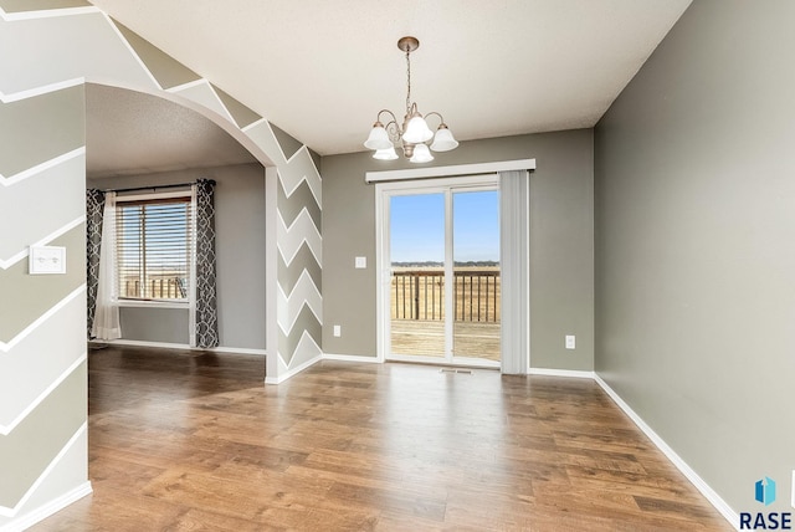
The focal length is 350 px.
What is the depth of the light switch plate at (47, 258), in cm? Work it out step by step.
Opposite edges: (27, 260), (66, 260)
Physical size: about 16.5 cm
Apparent size = 66 - 27 = 39 px
Depth = focal length * physical size / apparent size = 350 * 16.5 / 39 = 148.1 cm
